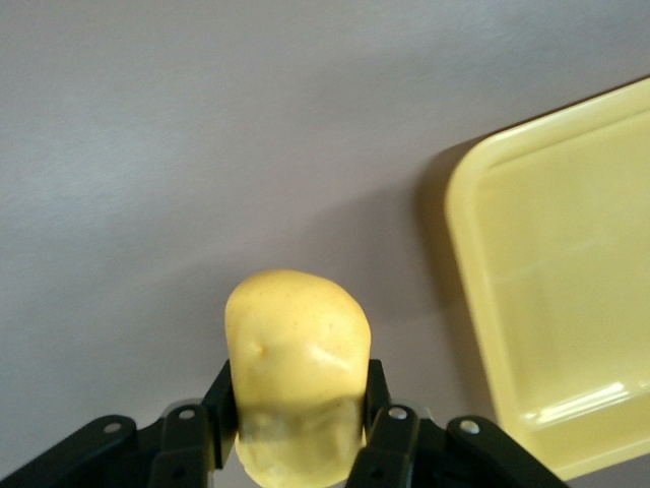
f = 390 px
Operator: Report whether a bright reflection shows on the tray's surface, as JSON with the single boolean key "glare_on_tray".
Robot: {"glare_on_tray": true}
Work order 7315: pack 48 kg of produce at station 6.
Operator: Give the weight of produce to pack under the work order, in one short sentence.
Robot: The work order calls for packing 48 kg of produce.
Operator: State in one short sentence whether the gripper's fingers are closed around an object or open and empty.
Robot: The gripper is closed around an object.
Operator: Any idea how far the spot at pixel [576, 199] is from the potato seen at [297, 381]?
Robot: 228 millimeters
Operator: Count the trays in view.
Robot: One tray
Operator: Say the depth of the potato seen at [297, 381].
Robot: 126 millimeters
